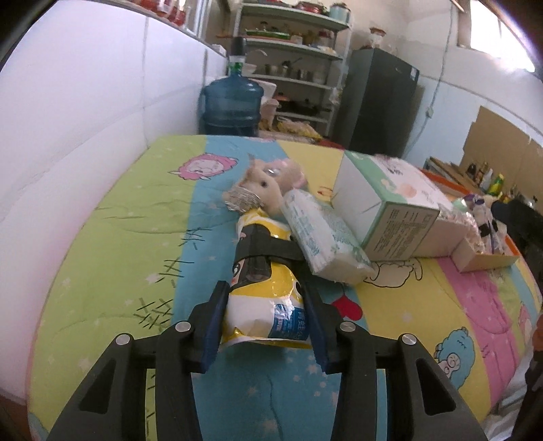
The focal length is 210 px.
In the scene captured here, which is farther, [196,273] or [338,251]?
[196,273]

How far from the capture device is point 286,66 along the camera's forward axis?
1526mm

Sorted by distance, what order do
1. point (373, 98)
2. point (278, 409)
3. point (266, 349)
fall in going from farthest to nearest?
point (373, 98), point (266, 349), point (278, 409)

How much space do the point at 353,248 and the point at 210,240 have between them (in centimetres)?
11.0

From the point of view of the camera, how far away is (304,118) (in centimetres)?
177.2

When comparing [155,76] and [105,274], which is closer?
[105,274]

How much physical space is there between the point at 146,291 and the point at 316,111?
2.12m

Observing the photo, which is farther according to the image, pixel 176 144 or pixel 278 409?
pixel 176 144

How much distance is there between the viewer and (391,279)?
15.7 cm

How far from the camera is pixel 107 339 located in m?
0.09

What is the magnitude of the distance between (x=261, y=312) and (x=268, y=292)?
0.46 inches

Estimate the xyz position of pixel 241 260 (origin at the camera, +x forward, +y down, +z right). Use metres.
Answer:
(0.119, 0.016, -0.015)

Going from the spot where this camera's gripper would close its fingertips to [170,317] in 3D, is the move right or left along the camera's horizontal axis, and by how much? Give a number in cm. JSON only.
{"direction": "left", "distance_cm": 6.1}

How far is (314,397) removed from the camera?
88 millimetres

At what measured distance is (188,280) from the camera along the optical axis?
13.7cm

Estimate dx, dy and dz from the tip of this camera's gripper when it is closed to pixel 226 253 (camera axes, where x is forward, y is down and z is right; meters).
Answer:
(0.028, -0.018, -0.032)

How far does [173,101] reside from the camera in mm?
427

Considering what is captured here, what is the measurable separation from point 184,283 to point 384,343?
12.5cm

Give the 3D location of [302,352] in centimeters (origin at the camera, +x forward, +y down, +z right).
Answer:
(10.9, 7.2, 2.1)

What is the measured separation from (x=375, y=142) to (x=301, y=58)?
1.14 meters

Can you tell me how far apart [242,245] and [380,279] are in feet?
0.39

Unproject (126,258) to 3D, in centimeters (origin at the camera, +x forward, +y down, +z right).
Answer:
(14.0, 2.1, -11.3)

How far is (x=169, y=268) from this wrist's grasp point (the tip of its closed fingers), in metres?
0.07

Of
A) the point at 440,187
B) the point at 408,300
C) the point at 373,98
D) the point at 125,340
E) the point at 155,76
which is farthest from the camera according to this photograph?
the point at 373,98

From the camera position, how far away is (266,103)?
1.15 m

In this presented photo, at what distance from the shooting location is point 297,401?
86 mm

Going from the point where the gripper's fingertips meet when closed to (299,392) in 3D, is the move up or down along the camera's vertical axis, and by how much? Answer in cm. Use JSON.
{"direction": "down", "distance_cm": 5.5}
